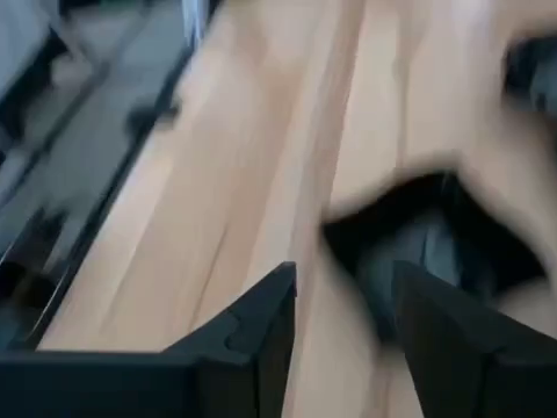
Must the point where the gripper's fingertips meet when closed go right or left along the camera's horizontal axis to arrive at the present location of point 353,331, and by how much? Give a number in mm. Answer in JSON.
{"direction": "right", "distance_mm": 22}

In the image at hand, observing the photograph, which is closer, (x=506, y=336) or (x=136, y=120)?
(x=506, y=336)

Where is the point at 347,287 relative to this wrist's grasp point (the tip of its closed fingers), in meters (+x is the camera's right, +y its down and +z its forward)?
(0.022, 0.026, 0.107)

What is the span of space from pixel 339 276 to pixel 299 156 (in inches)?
4.19

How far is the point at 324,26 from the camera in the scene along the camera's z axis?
386mm

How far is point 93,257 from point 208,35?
29.2 cm

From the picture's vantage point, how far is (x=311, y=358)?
0.199 metres

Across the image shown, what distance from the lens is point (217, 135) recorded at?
13.14 inches

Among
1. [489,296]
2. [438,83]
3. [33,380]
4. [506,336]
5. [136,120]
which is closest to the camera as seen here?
[33,380]

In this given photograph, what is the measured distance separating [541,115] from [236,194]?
8.57 inches

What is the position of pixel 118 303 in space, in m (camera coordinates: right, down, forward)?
(-0.107, 0.064, 0.261)

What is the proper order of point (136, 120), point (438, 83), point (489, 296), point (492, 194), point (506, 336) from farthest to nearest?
point (136, 120), point (438, 83), point (492, 194), point (489, 296), point (506, 336)

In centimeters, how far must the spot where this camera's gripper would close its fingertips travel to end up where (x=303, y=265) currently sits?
12.5

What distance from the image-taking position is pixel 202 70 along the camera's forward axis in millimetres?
407

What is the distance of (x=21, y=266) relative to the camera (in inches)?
9.58

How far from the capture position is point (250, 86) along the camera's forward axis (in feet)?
1.188

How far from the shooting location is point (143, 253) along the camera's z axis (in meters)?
0.280

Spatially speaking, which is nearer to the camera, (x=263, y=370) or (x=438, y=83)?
(x=263, y=370)

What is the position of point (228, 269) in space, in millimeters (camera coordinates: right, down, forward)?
(-32, 40, 249)

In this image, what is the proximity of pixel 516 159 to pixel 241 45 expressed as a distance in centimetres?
30.2

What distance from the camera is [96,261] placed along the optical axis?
290 mm

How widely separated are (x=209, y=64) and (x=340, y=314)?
0.312m

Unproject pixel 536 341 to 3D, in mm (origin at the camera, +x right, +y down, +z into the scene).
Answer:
(42, 22, 58)

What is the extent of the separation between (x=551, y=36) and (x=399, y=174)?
144mm

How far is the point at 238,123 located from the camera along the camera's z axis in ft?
1.094

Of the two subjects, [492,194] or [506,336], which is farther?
[492,194]

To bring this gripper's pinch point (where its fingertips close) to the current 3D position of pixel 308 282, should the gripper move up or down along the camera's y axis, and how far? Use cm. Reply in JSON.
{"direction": "down", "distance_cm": 2.5}
